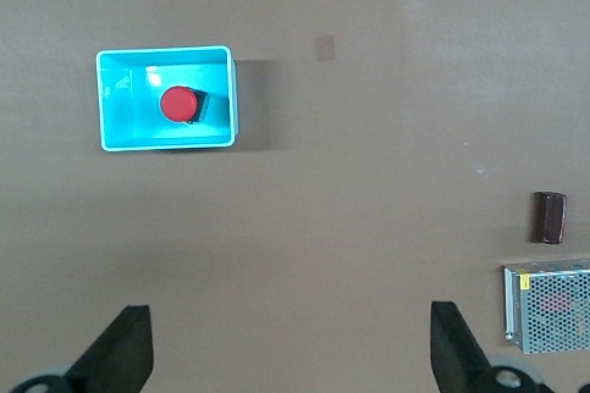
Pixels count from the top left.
- How far off is the red cap from whoever took this picture, in millimetres? Leave out the unit.
= 501
- To pick up the red cap, how wide is it across, in millimetres? Leave out the unit.
= 39
